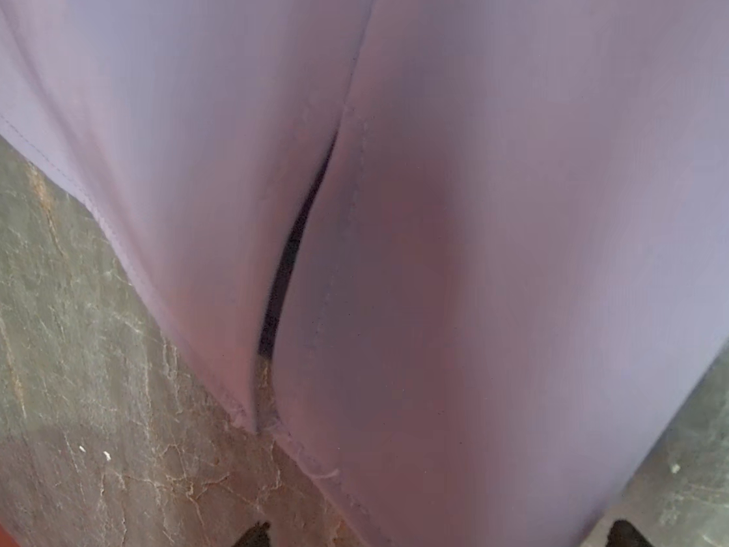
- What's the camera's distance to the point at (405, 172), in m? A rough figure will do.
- 0.11 m
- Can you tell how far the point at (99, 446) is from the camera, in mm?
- 284 mm
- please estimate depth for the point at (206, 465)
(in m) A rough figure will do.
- 0.22 m
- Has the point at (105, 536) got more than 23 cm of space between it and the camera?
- Yep
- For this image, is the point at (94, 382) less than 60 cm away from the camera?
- Yep
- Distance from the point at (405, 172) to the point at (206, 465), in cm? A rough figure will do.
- 18 cm
